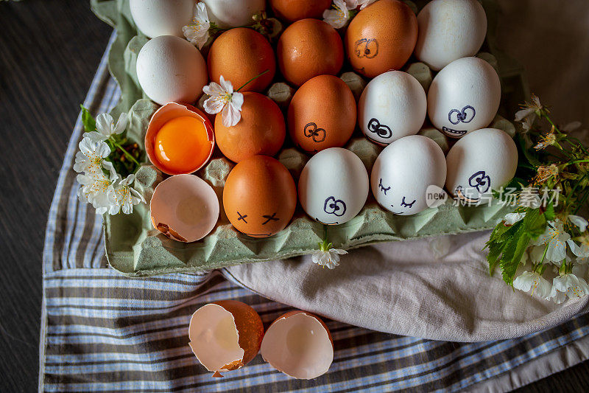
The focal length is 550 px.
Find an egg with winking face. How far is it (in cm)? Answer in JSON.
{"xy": [407, 174], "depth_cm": 31.9}
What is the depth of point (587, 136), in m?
0.411
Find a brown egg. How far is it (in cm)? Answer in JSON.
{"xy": [259, 196], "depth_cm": 31.2}
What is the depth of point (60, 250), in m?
0.410
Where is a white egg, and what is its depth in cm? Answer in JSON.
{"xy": [464, 96], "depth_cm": 32.8}
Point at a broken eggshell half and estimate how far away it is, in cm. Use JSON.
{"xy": [225, 335], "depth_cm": 37.5}
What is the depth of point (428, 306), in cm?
37.8
